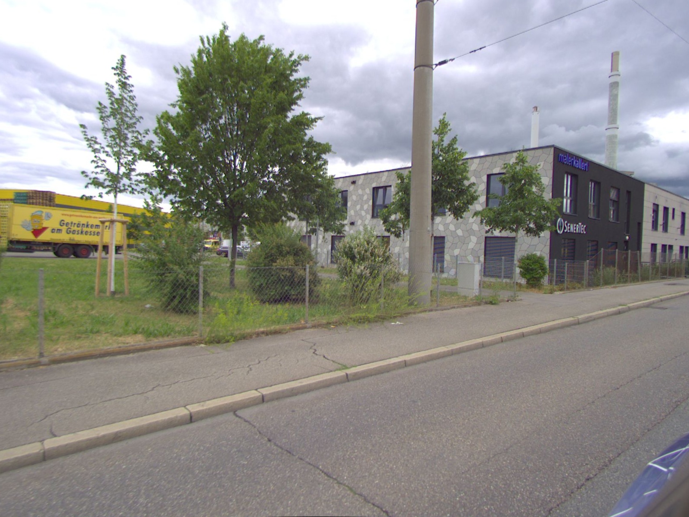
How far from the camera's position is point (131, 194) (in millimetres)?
9882

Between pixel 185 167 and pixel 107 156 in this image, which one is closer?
pixel 107 156

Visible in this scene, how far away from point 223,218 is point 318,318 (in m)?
6.68

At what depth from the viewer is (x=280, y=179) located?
14.8 metres

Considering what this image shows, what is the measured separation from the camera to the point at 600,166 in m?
29.3

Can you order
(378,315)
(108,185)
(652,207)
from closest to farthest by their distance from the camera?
(378,315)
(108,185)
(652,207)

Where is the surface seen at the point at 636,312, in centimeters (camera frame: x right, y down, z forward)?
(802, 142, 1231)

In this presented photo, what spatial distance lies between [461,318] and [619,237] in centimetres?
2879

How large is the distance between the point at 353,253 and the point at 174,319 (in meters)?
4.56

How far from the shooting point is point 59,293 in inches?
377

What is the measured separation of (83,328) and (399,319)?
5712 mm

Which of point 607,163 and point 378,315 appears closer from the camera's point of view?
point 378,315

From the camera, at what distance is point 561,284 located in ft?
52.8

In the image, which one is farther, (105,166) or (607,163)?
(607,163)

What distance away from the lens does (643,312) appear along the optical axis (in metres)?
12.3

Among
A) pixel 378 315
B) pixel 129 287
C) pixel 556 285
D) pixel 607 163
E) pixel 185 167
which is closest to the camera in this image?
pixel 378 315

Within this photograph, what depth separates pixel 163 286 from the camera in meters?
8.28

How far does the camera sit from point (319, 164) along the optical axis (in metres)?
16.1

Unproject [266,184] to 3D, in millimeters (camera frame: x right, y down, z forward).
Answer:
(-2599, -2369, 13999)

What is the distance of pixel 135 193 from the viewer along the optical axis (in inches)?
392

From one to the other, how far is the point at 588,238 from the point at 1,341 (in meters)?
30.3

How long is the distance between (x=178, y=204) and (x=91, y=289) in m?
4.50

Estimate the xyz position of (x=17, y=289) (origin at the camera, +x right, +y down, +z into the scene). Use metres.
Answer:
(-7.81, 0.71, 9.78)
